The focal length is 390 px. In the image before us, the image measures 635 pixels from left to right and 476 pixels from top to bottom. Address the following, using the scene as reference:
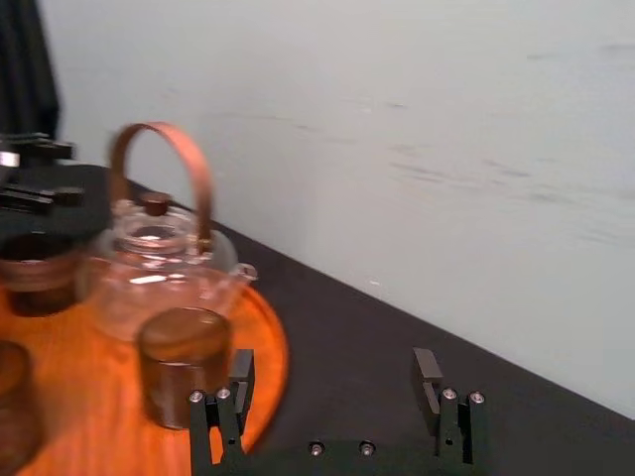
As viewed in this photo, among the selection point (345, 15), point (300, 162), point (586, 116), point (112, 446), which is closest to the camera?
point (112, 446)

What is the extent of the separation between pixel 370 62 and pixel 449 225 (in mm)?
195

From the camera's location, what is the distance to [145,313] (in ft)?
1.079

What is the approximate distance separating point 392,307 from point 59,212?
532 mm

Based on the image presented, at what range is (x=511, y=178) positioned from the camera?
0.364 metres

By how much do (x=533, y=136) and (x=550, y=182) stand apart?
44 millimetres

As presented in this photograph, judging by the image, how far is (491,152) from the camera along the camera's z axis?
0.368m

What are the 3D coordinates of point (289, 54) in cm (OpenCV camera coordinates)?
(-3.8, -23.8, 48.5)

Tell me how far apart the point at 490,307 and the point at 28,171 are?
87.2cm

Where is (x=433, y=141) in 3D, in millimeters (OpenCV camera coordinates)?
(116, -106, 400)

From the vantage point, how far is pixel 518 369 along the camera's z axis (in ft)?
1.270

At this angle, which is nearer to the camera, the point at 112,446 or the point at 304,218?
the point at 112,446

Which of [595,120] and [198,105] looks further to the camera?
[198,105]

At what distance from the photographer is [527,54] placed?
1.085 ft

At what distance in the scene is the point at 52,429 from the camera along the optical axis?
0.265 metres

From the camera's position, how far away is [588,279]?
1.134 ft

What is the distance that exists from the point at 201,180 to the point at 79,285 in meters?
0.184

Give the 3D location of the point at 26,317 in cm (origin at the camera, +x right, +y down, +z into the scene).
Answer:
(-27.8, 7.0, 36.7)

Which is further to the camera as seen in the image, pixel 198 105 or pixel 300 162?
pixel 198 105

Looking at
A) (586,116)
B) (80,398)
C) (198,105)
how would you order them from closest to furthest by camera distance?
(80,398), (586,116), (198,105)

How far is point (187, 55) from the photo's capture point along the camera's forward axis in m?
0.608

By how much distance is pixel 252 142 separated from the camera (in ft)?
1.849

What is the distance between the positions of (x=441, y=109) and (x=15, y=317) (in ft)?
1.497
